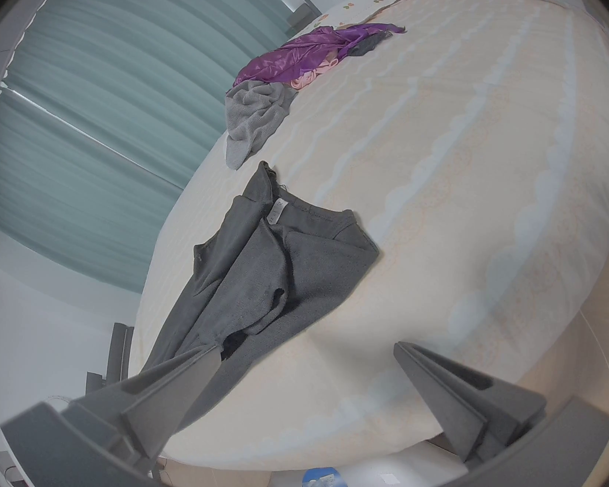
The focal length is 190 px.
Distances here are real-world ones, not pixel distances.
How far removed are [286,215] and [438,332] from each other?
0.527ft

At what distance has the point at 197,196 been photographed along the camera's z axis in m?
0.616

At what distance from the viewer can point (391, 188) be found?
130mm

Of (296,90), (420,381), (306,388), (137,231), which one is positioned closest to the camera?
(420,381)

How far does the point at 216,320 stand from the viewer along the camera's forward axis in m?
0.186

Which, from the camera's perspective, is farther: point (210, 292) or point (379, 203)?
point (210, 292)

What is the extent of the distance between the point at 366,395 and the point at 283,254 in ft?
0.382

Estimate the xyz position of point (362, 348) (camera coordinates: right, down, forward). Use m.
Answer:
(0.034, 0.060, 0.098)

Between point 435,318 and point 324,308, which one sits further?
point 324,308

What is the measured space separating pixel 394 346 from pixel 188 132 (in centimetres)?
174.3

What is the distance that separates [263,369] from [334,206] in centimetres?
14.8

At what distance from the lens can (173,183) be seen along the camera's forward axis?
1.407 meters

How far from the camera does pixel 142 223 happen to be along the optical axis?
4.884ft

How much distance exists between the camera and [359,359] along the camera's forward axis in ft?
0.316

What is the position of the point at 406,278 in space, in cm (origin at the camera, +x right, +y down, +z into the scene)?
(5.8, 2.0, 10.0)

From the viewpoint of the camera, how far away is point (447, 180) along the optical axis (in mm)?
103

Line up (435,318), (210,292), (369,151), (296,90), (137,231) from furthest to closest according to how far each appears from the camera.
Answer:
(137,231) → (296,90) → (210,292) → (369,151) → (435,318)

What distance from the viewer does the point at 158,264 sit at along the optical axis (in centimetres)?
67.7

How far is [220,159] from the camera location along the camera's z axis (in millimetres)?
614

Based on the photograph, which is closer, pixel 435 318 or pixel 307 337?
pixel 435 318

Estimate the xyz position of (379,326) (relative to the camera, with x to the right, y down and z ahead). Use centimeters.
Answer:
(4.3, 4.7, 9.8)

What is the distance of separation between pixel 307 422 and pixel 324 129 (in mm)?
300

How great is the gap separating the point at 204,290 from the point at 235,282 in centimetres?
8.2
